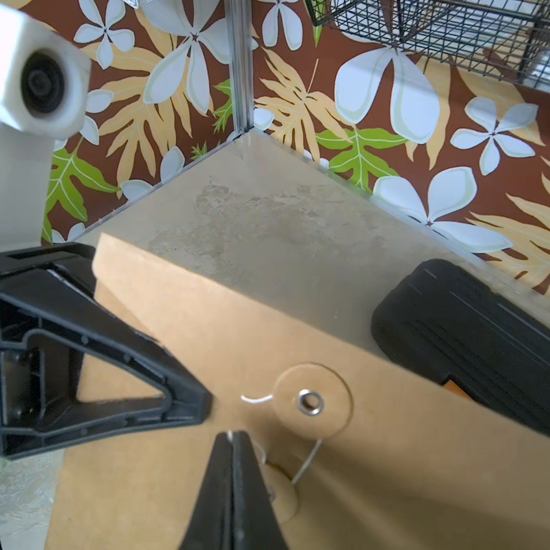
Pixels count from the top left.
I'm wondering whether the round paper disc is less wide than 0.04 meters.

yes

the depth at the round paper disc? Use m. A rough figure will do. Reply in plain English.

Around 0.10 meters.

